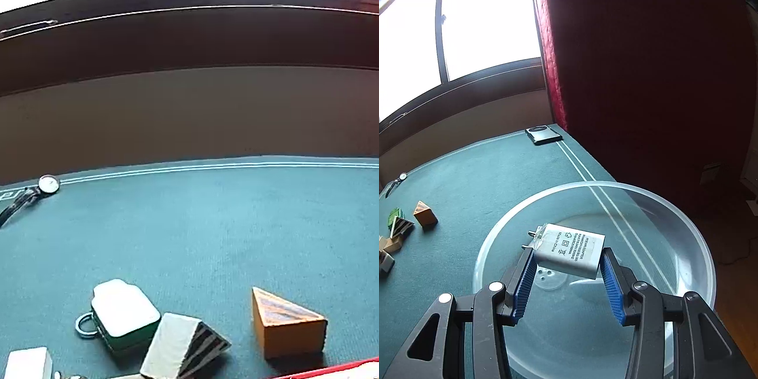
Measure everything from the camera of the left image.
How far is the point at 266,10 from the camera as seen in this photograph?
70.2 cm

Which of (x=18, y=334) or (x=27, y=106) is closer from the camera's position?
(x=18, y=334)

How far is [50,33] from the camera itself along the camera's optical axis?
2.408 feet

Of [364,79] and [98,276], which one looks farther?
[364,79]

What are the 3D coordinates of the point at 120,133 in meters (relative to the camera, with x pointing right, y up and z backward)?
(-0.132, 0.107, -0.784)

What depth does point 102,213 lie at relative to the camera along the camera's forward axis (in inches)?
19.11

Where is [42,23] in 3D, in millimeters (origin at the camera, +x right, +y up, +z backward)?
(-304, 333, -751)

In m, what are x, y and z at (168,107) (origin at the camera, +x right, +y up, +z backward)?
(-0.042, 0.150, -0.764)

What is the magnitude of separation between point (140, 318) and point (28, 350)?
0.282ft

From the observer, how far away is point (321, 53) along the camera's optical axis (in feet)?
2.352

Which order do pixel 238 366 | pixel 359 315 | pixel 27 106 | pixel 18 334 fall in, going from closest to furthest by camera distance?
pixel 238 366
pixel 359 315
pixel 18 334
pixel 27 106

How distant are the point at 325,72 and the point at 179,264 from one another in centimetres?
52.0

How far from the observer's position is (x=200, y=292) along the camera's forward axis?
328mm

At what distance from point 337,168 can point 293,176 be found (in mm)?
78

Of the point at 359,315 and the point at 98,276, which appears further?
the point at 98,276

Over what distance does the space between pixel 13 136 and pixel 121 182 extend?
363mm

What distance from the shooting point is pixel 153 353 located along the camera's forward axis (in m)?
0.242

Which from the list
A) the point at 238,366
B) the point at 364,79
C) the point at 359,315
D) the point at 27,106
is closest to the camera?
the point at 238,366

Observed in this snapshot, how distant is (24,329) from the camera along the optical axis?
0.310 metres

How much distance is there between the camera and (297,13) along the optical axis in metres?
0.698

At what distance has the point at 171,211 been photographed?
0.468 meters

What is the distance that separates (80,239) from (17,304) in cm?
11.0

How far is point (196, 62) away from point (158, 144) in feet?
0.543
